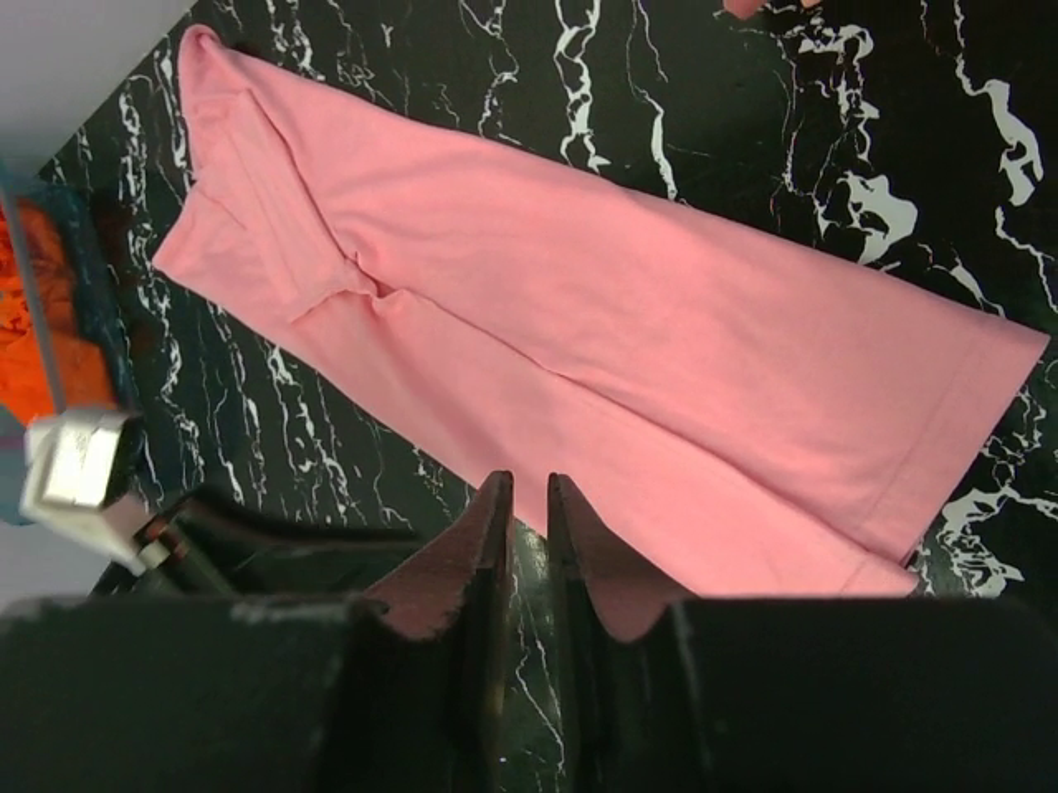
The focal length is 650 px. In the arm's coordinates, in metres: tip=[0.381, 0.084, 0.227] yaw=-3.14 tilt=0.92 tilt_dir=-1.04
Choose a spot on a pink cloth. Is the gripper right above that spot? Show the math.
Pink cloth: at (762, 405)
Spot straight below the gripper: (763, 401)
Error right in the image ≈ 0.000 m
Error up in the image ≈ -0.002 m
Image right, in the arm's axes = (cos(yaw), sin(yaw)) = (cos(-3.14), sin(-3.14)) = (-1.000, -0.002)
Image up, in the arm's axes = (-sin(yaw), cos(yaw)) = (0.002, -1.000)
Move = error right · image right + error up · image up = 0.000 · (-1.000, -0.002) + (-0.002) · (0.002, -1.000) = (0.000, 0.002) m
Target = tip + move = (0.381, 0.084) + (0.000, 0.002) = (0.381, 0.086) m
Distance to move = √(0.000² + 0.002²) = 0.002 m
Lined up (within 0.02 m)? 0.002 < 0.02, so yes
